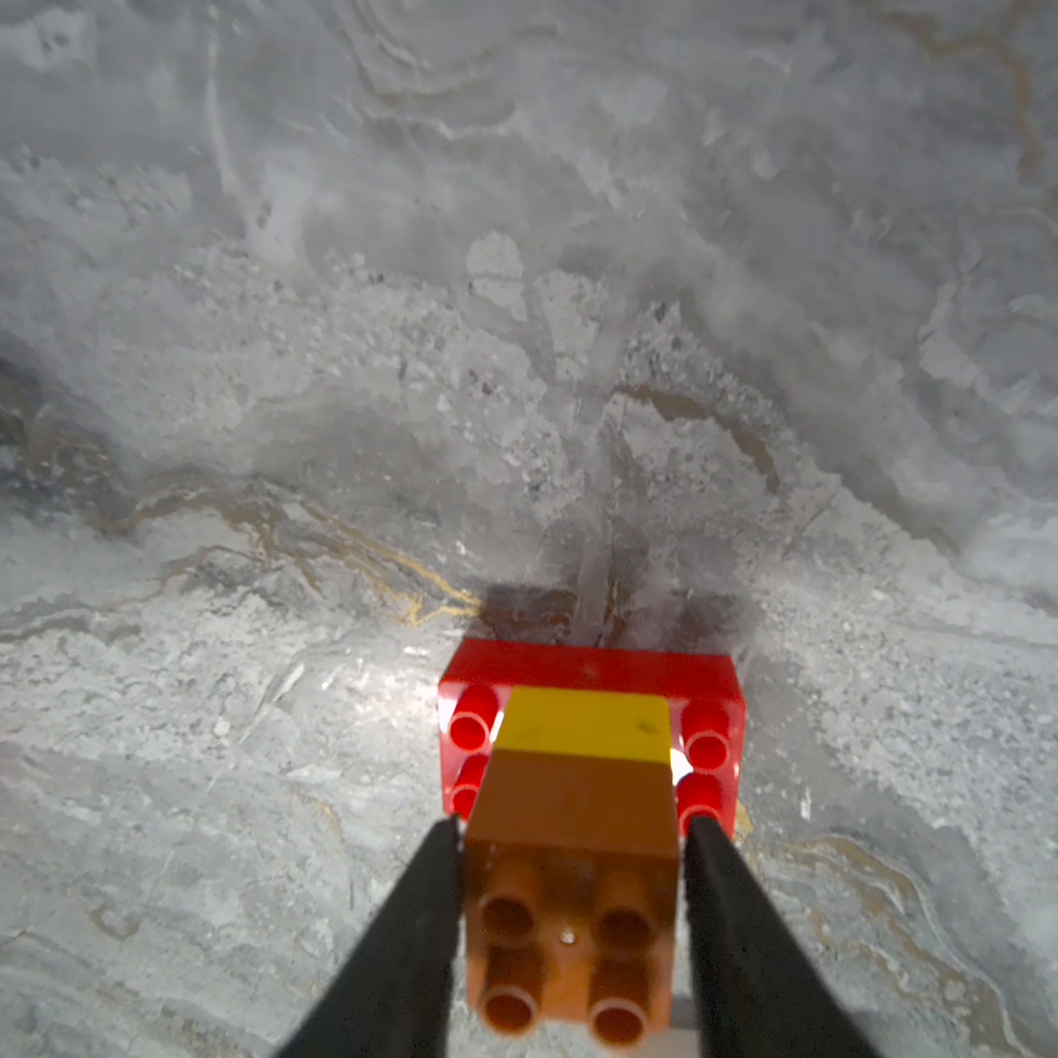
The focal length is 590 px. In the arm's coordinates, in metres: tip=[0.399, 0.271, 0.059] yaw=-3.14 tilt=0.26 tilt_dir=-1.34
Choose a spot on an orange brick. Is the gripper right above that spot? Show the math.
Orange brick: pixel (570, 915)
Spot straight below the gripper: (584, 855)
Error right in the picture ≈ -0.001 m
Error up in the picture ≈ 0.001 m
Picture right, in the arm's axes = (cos(yaw), sin(yaw)) = (cos(-3.14), sin(-3.14)) = (-1.000, -0.002)
Picture up, in the arm's axes = (-sin(yaw), cos(yaw)) = (0.002, -1.000)
Move = error right × picture right + error up × picture up = -0.001 × (-1.000, -0.002) + 0.001 × (0.002, -1.000) = (0.001, -0.001) m
Goal = tip + move = (0.399, 0.271) + (0.001, -0.001) = (0.400, 0.270) m
Distance to move = √(0.001² + (-0.001)²) = 0.001 m
Lined up (within 0.02 m)? 0.001 < 0.02, so yes
